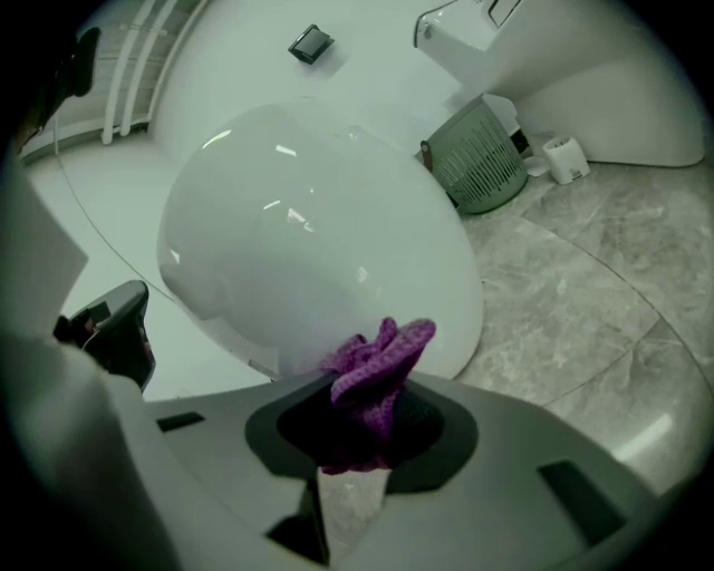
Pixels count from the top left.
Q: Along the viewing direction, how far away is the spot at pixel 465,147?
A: 34.5 cm
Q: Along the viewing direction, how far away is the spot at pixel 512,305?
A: 24.0 cm
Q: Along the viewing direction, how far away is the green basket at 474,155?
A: 35.3 cm
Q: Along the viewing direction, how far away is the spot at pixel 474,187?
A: 42.6 cm
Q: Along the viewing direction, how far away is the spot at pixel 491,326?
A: 25.5 cm
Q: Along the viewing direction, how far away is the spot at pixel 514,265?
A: 27.9 cm
